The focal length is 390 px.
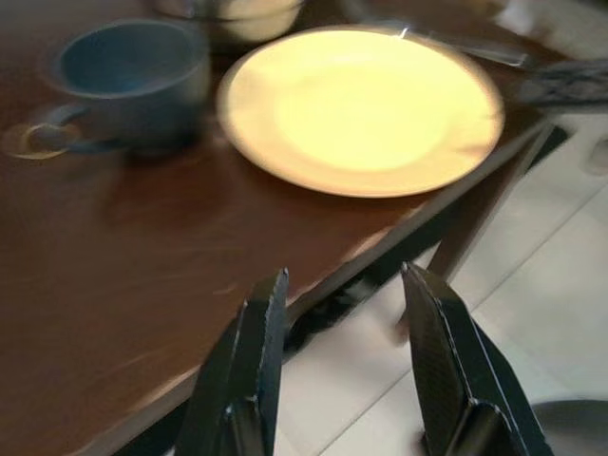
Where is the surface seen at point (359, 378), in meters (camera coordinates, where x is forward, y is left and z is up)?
(0.839, -0.114, -0.327)

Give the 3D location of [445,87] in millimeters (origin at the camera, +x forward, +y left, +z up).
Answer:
(332, -119, 121)

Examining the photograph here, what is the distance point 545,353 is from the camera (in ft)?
2.93

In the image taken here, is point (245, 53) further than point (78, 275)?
Yes

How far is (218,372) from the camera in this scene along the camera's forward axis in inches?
2.85

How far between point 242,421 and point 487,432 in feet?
0.14

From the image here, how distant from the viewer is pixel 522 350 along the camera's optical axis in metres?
0.90

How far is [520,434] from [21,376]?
21.2 centimetres

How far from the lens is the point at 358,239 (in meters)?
0.24

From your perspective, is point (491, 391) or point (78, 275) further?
point (78, 275)

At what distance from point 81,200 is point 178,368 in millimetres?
131

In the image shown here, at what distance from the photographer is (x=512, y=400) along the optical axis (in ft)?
0.22

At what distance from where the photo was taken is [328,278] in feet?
0.75

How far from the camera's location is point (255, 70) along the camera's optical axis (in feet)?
1.07

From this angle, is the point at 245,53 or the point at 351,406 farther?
the point at 351,406

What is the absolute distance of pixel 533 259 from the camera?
3.482 ft

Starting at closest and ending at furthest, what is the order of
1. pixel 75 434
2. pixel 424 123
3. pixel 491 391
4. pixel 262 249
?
pixel 491 391 < pixel 75 434 < pixel 262 249 < pixel 424 123

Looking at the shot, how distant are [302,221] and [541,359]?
89.2cm

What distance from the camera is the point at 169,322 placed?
20.4 cm

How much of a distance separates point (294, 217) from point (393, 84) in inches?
6.94

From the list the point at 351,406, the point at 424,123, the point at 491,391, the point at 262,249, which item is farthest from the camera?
the point at 351,406

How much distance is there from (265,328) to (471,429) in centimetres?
4.2

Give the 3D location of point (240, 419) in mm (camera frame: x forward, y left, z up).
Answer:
(65, 11, -32)
